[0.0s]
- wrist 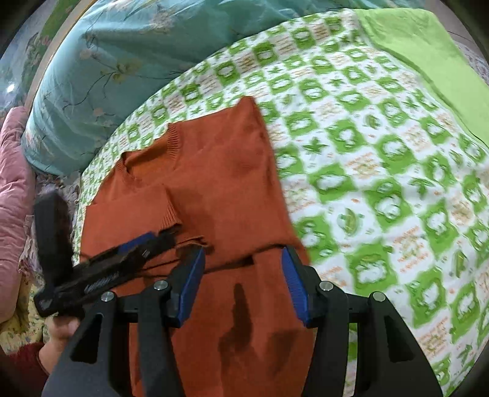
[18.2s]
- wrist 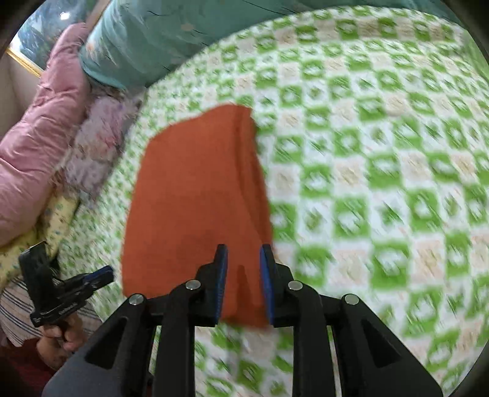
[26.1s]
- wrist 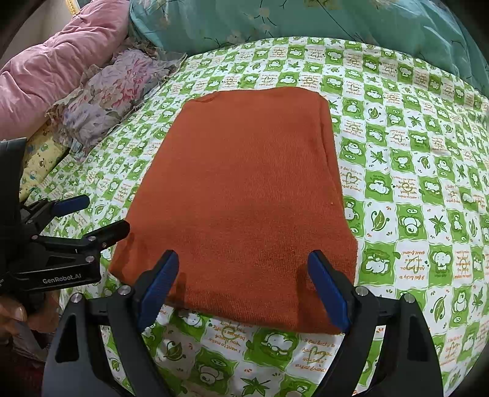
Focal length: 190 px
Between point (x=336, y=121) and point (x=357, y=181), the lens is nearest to point (x=357, y=181).
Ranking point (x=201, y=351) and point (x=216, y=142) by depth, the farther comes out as point (x=216, y=142).
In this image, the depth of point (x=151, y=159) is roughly 29 centimeters.
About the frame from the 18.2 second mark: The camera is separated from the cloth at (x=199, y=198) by 22 centimeters.
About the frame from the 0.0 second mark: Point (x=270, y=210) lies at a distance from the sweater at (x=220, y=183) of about 8 centimeters.
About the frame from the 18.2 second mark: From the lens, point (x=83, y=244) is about 43 centimeters away.
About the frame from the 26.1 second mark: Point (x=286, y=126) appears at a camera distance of 19 centimeters.
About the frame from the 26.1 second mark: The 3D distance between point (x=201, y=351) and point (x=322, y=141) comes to 24 centimeters.
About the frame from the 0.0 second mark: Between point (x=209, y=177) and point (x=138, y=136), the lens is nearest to point (x=209, y=177).
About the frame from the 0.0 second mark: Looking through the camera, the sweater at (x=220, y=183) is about 22 centimeters away.
